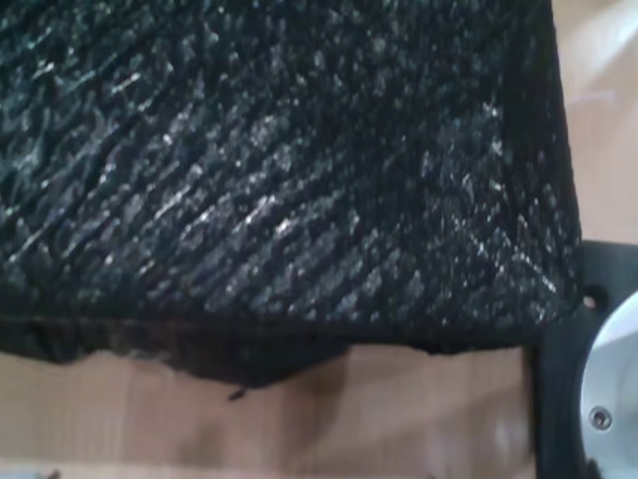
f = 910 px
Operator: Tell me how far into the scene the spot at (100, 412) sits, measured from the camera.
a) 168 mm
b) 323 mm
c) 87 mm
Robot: b)
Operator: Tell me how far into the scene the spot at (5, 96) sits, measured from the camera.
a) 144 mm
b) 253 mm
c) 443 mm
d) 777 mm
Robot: b)
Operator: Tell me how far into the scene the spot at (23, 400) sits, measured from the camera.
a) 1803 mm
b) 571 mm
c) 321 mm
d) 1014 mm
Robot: c)
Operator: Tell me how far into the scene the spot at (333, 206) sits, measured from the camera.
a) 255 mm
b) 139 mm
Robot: a)
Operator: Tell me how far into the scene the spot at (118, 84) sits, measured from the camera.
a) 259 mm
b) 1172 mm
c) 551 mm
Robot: a)
